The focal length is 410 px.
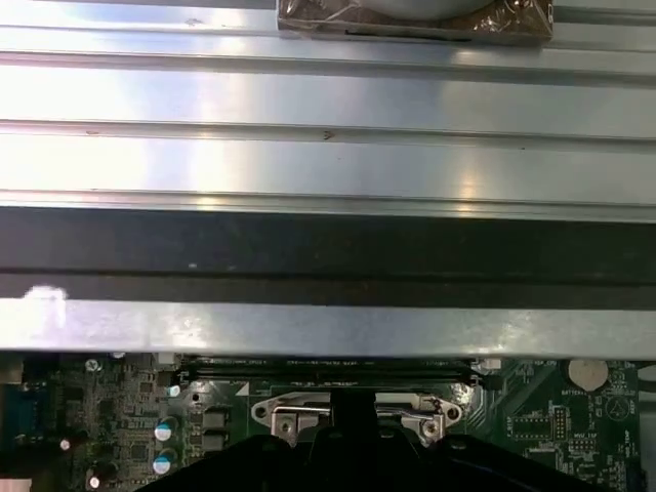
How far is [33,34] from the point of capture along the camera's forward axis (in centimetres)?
23.1

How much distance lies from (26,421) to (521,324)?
0.728 ft

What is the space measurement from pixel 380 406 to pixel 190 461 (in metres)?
0.095

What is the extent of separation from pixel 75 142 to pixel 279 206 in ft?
0.398

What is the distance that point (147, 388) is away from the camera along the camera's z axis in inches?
7.67

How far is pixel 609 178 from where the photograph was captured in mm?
238

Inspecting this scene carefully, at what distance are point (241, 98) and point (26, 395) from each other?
7.30 inches

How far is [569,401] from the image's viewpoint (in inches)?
7.94

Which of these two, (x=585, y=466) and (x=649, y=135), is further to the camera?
(x=649, y=135)

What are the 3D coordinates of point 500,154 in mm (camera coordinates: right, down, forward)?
(103, -56, 237)

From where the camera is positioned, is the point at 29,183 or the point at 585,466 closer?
the point at 585,466

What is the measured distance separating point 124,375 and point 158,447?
0.124 feet

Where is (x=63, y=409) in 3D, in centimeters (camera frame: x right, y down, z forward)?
(-12.6, 7.6, 19.3)

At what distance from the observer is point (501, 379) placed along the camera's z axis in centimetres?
19.6

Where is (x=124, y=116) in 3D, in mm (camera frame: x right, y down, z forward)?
(-115, -77, 230)

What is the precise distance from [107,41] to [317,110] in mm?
128

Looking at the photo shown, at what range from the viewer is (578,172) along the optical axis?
238 millimetres

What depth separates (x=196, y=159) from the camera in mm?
231

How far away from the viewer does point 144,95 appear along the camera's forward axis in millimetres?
231

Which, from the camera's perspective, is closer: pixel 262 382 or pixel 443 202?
pixel 262 382

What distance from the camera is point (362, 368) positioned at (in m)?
0.195
